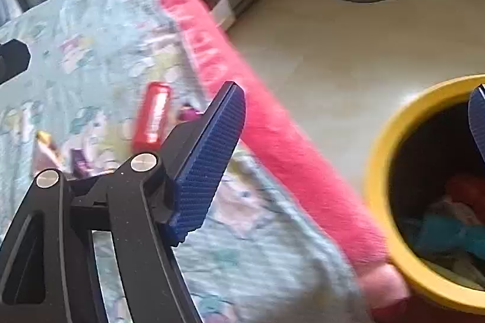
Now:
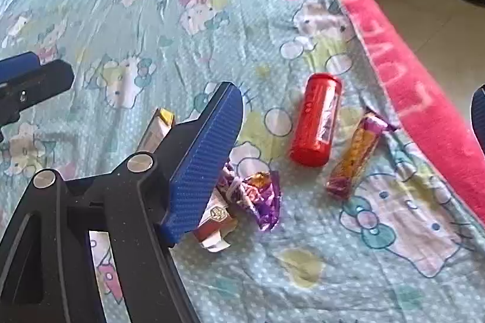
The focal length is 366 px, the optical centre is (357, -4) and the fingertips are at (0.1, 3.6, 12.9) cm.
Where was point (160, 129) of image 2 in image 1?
[43, 152]
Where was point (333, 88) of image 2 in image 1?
[165, 93]
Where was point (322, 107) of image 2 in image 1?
[154, 110]
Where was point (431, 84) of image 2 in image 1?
[248, 76]
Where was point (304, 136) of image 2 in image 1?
[139, 134]
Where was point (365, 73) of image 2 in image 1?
[193, 77]
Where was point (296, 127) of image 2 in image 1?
[137, 129]
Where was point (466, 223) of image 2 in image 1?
[270, 188]
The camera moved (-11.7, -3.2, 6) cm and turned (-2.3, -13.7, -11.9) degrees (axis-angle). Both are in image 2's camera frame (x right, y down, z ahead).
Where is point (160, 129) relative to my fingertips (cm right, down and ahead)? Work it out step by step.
Same point in image 1: (43, 152)
Lens distortion: too large to triangulate
Depth ≈ 26.3 cm
Right of the camera ≈ -16.7 cm
Down from the camera ≈ 11.4 cm
From the fingertips = (right, down, depth) - fingertips = (-16.7, 11.4, 26.3) - (0.1, 3.6, 12.9) = (-16.8, 7.8, 13.4) cm
If I closed now, would that point be between the fingertips? no
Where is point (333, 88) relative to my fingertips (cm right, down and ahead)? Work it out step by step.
Same point in image 1: (165, 93)
Lens distortion: too large to triangulate
Depth ≈ 33.3 cm
Right of the camera ≈ -2.2 cm
Down from the camera ≈ 8.6 cm
From the fingertips = (right, down, depth) - fingertips = (-2.2, 8.6, 33.3) - (0.1, 3.6, 12.9) = (-2.3, 5.0, 20.4) cm
If I closed now, would that point be between the fingertips? no
